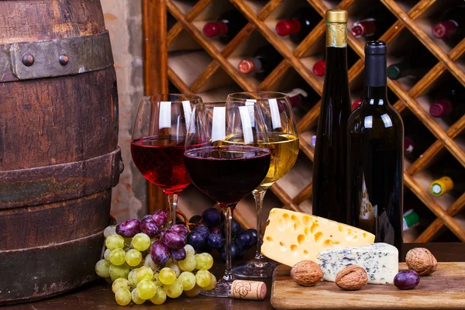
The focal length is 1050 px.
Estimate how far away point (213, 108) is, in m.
1.211
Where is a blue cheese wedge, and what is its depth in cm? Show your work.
Pixel: (364, 259)
Endpoints: (317, 260), (397, 263)
Size in the image = √((397 - 317)² + (263 - 260)²) = 80 px
Real size ≈ 9.2 cm
Distance = focal length × real size / size in the image = 1050 × 9.2 / 80 = 120.8 cm
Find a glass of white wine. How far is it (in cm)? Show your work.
Pixel: (277, 166)
Endpoints: (258, 277), (277, 93)
Size in the image = √((277 - 258)² + (277 - 93)²) = 185 px
Real size ≈ 22.8 cm
Distance = focal length × real size / size in the image = 1050 × 22.8 / 185 = 129.4 cm
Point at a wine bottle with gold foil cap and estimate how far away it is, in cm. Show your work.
Pixel: (332, 124)
Endpoints: (329, 217), (337, 9)
Size in the image = √((337 - 329)² + (217 - 9)²) = 208 px
Real size ≈ 27.3 cm
Distance = focal length × real size / size in the image = 1050 × 27.3 / 208 = 137.8 cm
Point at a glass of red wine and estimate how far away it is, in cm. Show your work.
Pixel: (226, 161)
Endpoints: (225, 296), (228, 102)
Size in the image = √((228 - 225)² + (296 - 102)²) = 194 px
Real size ≈ 22.3 cm
Distance = focal length × real size / size in the image = 1050 × 22.3 / 194 = 120.7 cm
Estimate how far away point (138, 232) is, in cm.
124.6
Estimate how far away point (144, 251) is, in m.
1.241
